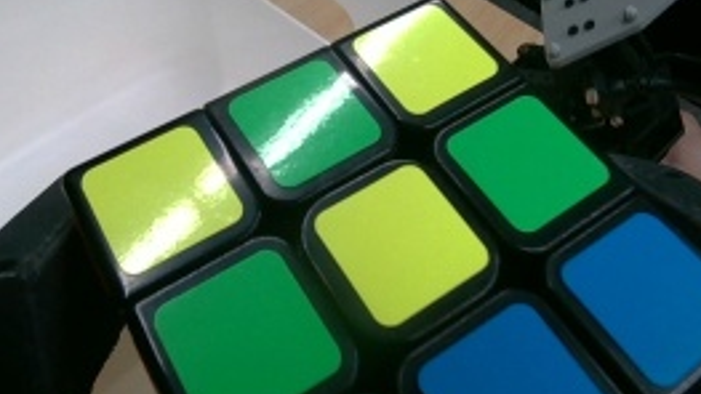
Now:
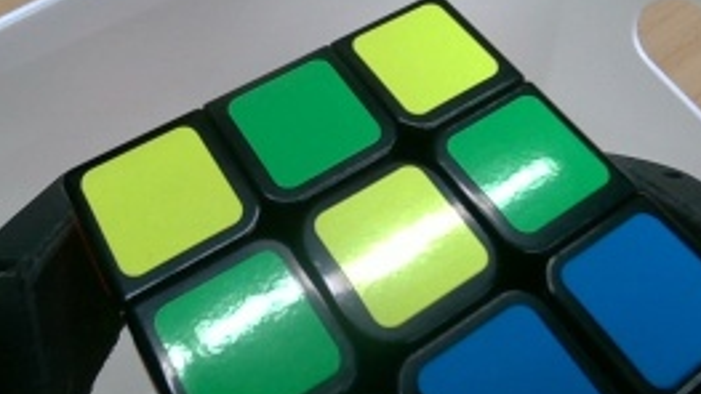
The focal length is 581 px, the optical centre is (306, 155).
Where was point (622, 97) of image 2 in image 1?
[242, 13]
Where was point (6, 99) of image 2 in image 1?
out of view
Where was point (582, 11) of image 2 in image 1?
out of view
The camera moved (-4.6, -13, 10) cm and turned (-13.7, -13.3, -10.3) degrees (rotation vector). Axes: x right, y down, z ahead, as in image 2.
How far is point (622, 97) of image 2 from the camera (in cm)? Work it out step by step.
Match in image 1: (242, 13)
Lens distortion: small
Corrected for the turn = (242, 13) rotated by (13.7, 13.3, 10.3) degrees = (421, -146)
Parallax in y = -146 − 97 = -243 px
Pixels from centre = -146 − 155 = -301 px
Depth = (focal length × move down − pixels from centre × move ahead) / parallax = (581 × (-13) − (-301) × 10) / (-243) = (-7553 − (-3010)) / (-243) = -4543 / (-243) = 18.7 cm
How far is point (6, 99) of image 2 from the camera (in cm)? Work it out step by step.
Match in image 1: out of view, so can't triangulate
Depth by eye ≈ 11.3 cm
